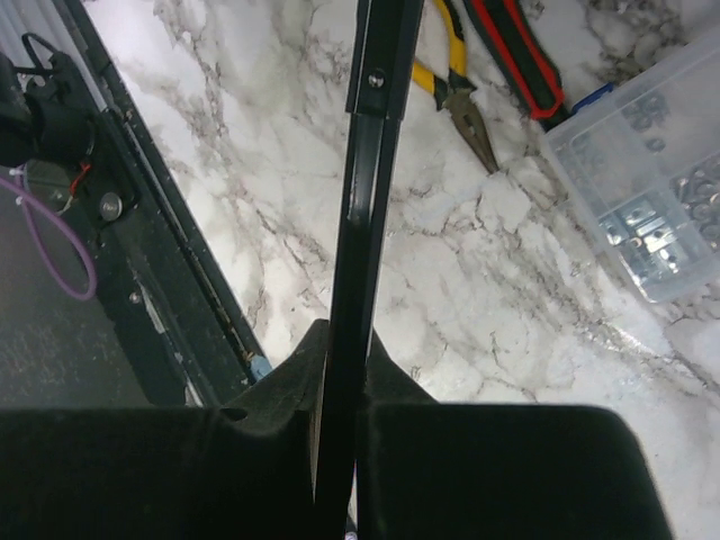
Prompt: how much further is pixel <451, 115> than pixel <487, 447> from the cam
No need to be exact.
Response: Approximately 32 centimetres.

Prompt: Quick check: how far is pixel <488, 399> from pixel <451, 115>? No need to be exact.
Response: Approximately 23 centimetres.

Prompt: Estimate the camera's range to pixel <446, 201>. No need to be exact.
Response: Approximately 36 centimetres.

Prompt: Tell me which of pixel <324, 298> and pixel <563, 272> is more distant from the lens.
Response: Pixel <324, 298>.

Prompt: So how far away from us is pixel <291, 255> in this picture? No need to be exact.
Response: Approximately 41 centimetres.

